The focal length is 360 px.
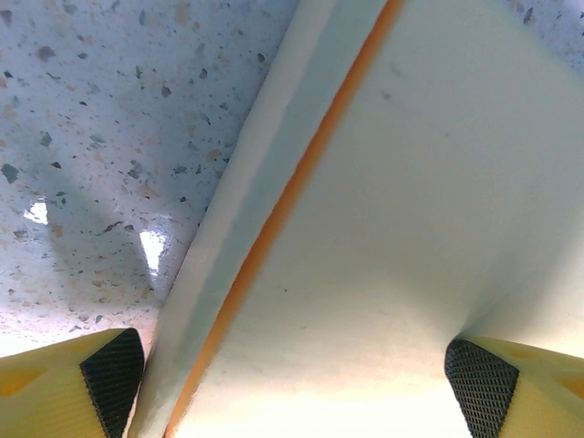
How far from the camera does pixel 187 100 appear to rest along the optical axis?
8.4 cm

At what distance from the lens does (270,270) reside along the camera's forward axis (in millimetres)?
96

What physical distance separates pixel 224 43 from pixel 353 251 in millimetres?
63

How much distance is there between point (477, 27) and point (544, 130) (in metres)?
0.038

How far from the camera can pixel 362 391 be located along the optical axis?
0.121 meters

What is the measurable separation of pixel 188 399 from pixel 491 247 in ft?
0.343

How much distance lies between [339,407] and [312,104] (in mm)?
100

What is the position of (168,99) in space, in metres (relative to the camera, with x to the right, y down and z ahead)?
(-0.029, -0.028, 0.083)

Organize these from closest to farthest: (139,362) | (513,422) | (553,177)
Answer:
(513,422) → (139,362) → (553,177)

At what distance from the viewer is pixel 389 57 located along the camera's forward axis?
3.35 inches

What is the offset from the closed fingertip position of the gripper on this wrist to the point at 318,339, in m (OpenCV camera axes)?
(0.007, 0.003, 0.015)

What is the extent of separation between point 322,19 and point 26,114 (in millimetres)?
69

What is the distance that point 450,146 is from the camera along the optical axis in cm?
9.8

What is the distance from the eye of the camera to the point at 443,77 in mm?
90

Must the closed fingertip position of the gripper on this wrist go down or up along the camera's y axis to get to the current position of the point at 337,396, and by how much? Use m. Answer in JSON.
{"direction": "down", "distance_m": 0.026}

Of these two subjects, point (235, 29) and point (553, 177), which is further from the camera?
point (553, 177)

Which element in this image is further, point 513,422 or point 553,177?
point 553,177

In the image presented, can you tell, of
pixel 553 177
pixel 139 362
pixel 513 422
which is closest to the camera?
pixel 513 422

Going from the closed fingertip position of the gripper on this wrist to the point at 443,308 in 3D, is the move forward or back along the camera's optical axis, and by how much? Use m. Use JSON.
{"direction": "forward", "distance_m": 0.025}

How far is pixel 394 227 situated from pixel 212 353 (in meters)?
0.063

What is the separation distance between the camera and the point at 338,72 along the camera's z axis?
8.2 cm

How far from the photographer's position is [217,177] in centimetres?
9.3

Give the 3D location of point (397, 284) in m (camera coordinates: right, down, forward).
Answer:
(0.032, 0.020, 0.109)

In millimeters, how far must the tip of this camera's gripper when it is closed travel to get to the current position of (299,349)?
16

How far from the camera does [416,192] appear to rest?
100 millimetres

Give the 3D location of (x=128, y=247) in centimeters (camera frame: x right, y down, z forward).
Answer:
(-4.4, 0.8, 9.6)
